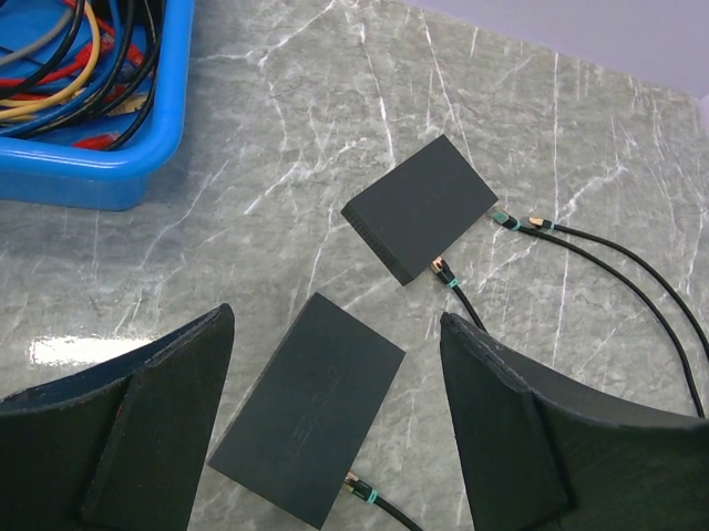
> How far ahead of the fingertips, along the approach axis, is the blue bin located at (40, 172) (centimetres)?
That'd be 11.4 cm.
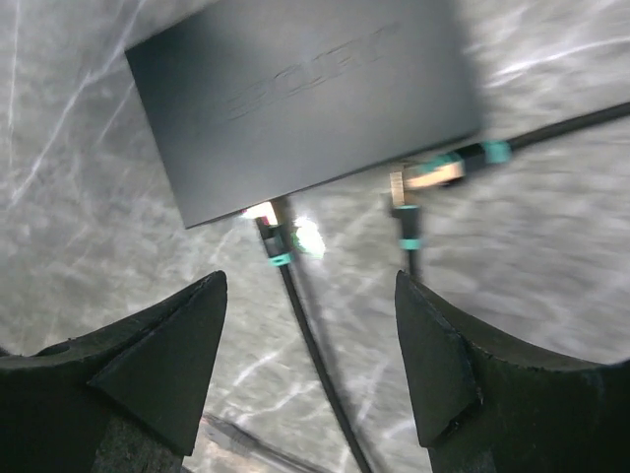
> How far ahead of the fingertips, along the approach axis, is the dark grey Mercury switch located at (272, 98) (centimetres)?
That'd be 8.9 cm.
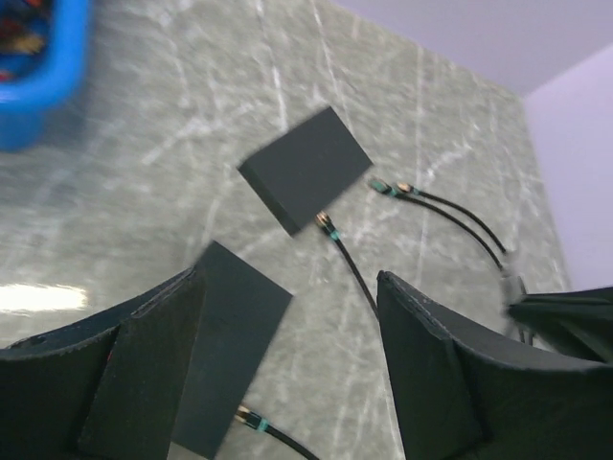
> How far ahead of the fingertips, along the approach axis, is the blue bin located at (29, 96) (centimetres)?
That'd be 11.3 cm.
